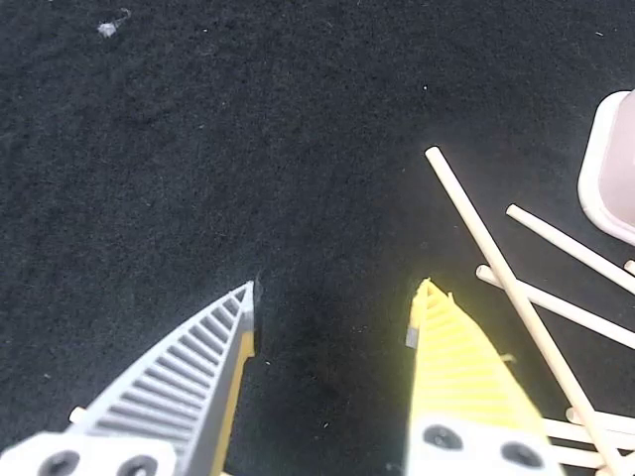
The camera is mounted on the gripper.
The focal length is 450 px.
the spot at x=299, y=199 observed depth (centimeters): 18
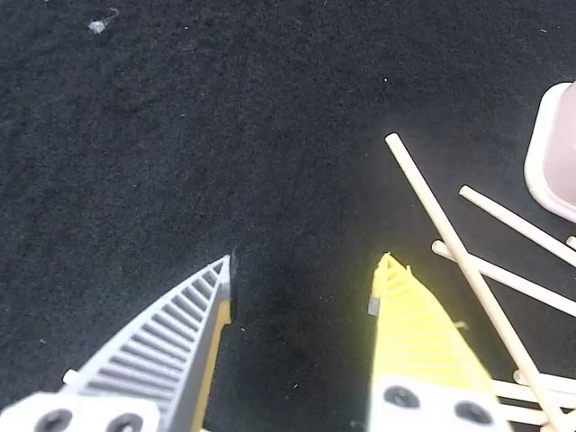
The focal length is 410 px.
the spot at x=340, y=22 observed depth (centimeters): 21
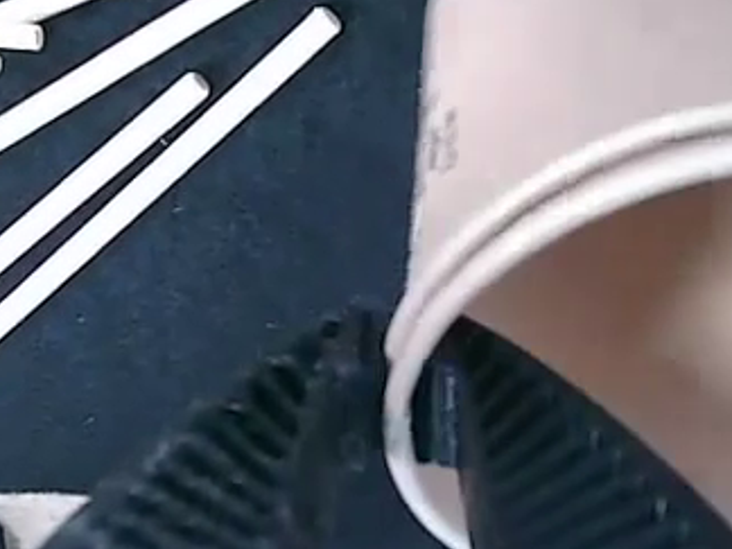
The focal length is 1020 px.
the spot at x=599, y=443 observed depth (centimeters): 11
